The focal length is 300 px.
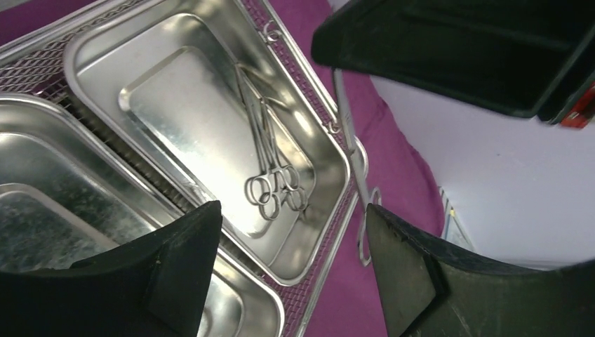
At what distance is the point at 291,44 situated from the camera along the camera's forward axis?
0.272 m

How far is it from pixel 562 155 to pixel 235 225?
575mm

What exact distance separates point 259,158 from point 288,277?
118 millimetres

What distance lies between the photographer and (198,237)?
113 millimetres

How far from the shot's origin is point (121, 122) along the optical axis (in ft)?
0.719

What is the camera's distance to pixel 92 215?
0.197 m

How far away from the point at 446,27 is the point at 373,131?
0.403 m

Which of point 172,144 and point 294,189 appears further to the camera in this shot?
point 294,189

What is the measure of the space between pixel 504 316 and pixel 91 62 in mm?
258

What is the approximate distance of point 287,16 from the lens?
1.244ft

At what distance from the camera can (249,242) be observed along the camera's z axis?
0.285 meters

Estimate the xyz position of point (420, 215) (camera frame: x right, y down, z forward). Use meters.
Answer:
(0.234, 0.086, 0.573)

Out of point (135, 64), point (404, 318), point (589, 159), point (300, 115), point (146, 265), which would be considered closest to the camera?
point (146, 265)

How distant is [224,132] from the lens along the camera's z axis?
282 mm

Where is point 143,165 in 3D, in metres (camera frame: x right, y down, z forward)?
(-0.094, -0.003, 0.184)

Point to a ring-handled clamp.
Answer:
(351, 137)

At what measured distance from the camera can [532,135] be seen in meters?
0.517
